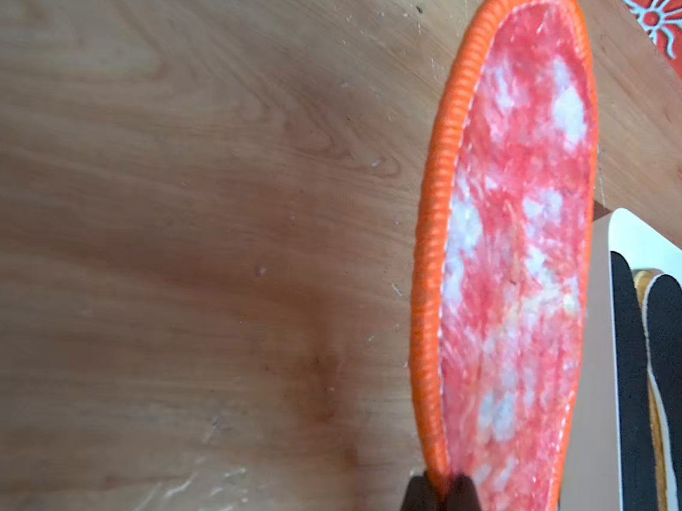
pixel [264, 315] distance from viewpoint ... 158 mm
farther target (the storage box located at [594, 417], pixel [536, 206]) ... the storage box located at [594, 417]
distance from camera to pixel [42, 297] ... 133 mm
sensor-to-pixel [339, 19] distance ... 202 mm
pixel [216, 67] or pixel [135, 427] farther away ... pixel [216, 67]
